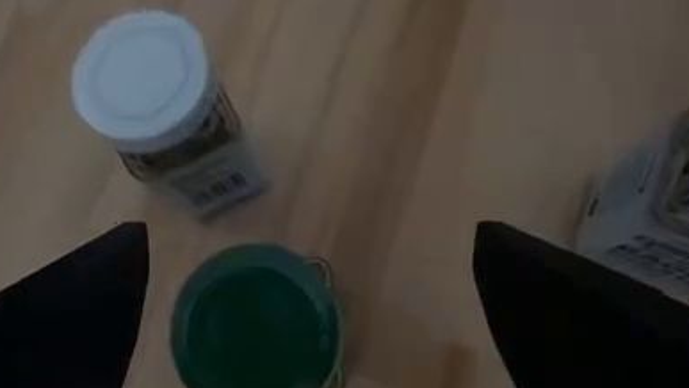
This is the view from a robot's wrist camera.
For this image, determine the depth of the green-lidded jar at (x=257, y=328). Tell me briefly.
The depth is 14.7 cm.

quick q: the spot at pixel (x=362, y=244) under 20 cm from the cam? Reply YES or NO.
NO

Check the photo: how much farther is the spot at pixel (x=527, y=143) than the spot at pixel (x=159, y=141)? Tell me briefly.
Roughly 10.3 cm.

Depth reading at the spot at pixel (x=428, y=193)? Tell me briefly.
I'd say 26.6 cm.

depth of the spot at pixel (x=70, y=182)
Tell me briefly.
The depth is 27.2 cm.

